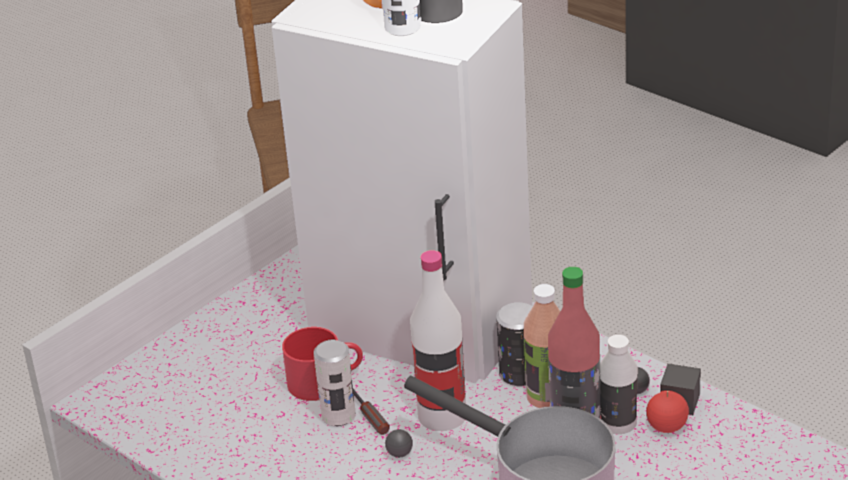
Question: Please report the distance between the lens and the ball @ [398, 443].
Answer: 2.81 meters

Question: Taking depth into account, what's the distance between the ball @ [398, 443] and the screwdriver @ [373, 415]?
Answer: 0.09 meters

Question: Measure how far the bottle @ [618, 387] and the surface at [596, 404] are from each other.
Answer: 0.04 meters

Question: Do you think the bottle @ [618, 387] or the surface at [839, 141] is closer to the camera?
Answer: The bottle @ [618, 387]

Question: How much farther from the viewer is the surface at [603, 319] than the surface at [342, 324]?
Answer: 1.37 meters

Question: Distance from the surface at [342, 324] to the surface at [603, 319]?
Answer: 1.48 meters

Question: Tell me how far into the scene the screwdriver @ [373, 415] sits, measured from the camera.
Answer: 2.89 meters

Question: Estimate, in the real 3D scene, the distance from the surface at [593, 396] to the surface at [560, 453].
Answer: 0.10 meters

